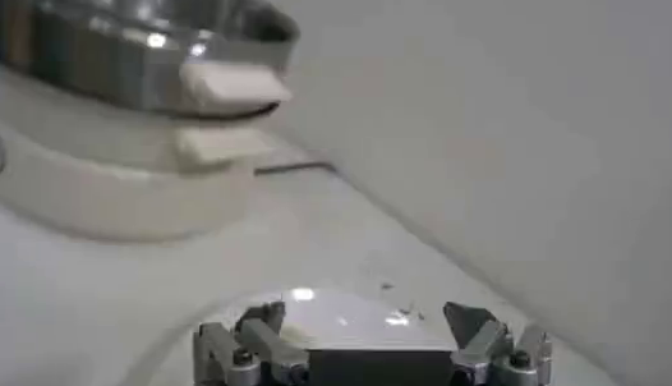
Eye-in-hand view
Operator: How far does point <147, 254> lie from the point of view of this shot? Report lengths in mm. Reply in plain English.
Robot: The z-distance from the camera to point <147, 254> is 395 millimeters.
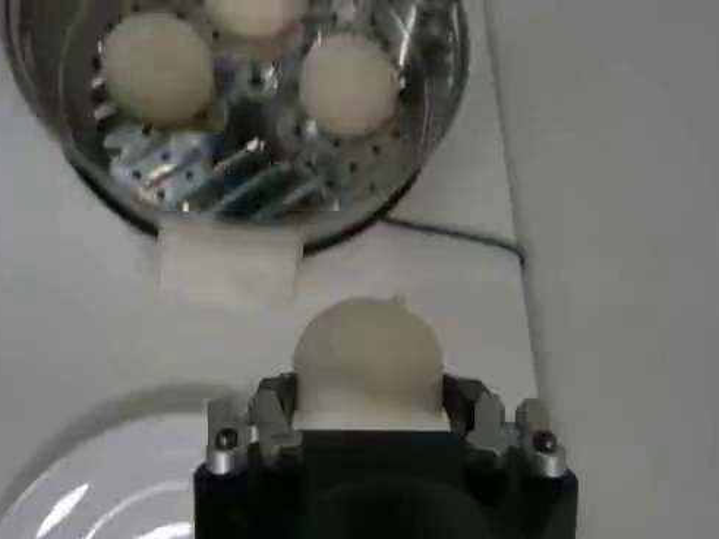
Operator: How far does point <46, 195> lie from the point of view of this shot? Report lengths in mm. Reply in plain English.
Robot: The z-distance from the camera to point <46, 195> is 470 millimeters.
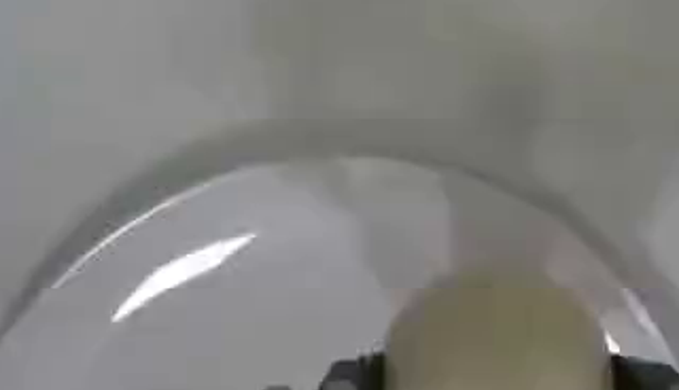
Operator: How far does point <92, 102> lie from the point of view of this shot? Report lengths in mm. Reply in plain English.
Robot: The z-distance from the camera to point <92, 102> is 341 millimeters.
